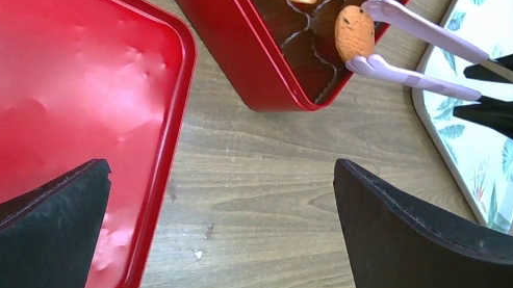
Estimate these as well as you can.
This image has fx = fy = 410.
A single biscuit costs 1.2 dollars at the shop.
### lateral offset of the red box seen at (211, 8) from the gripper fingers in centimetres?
Left 0.9 cm.

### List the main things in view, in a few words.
red tray, red box, cookies, purple tongs, white tray, wooden table, black gripper fingers

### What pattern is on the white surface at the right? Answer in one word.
Leaves

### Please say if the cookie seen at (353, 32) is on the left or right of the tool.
Right.

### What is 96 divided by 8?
96 divided by 8 is 12.

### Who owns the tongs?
The photo can't tell me who owns the tongs.

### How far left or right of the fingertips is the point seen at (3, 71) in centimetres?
Left 11.4 cm.

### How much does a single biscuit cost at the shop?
A single biscuit costs 1.2 dollars.

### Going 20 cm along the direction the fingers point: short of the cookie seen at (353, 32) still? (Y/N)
N.

